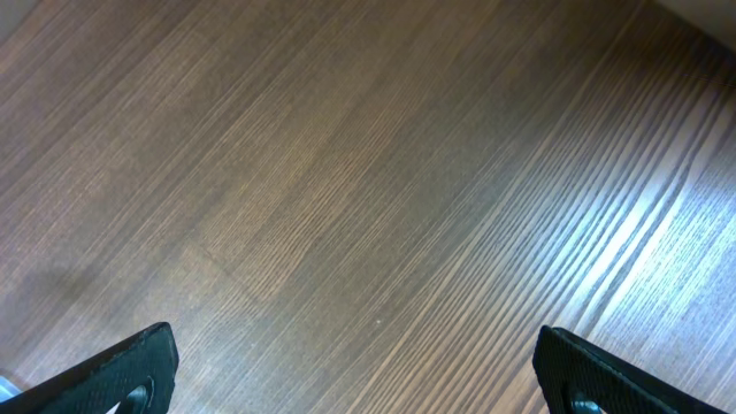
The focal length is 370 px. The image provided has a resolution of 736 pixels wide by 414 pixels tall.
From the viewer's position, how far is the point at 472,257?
0.361m

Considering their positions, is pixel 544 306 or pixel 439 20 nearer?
pixel 544 306

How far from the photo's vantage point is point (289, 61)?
389 mm

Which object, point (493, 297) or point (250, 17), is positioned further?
point (250, 17)

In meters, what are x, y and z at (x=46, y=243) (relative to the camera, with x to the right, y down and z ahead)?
(-0.315, 0.037, 0.366)

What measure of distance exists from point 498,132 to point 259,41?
0.266 m

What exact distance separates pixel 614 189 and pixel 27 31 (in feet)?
2.074

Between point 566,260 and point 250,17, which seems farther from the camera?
point 250,17

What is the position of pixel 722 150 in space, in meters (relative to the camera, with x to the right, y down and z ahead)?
(0.361, -0.056, 0.373)

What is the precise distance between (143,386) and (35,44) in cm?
48.3

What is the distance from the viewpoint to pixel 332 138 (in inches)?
14.86

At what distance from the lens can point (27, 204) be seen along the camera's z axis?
37.1 centimetres

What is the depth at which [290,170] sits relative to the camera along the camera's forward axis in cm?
37.4

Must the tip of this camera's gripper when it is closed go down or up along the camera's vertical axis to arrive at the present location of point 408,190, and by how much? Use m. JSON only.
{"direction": "up", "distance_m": 0.050}

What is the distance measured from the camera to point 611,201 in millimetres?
367

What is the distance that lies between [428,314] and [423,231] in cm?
7.9

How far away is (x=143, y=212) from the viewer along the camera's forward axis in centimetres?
36.9

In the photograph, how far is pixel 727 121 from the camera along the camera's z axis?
0.377 m

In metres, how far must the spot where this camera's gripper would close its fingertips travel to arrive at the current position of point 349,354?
0.277

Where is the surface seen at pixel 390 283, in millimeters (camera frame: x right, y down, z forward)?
(25, 75, 359)

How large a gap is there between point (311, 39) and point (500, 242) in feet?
0.932

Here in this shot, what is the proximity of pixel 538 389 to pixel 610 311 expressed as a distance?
0.101 m

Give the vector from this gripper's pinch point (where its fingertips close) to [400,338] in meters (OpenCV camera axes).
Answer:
(0.034, 0.091, 0.257)

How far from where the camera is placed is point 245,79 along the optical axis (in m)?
0.386

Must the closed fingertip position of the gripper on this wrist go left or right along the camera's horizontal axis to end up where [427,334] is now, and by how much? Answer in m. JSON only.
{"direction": "right", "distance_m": 0.059}
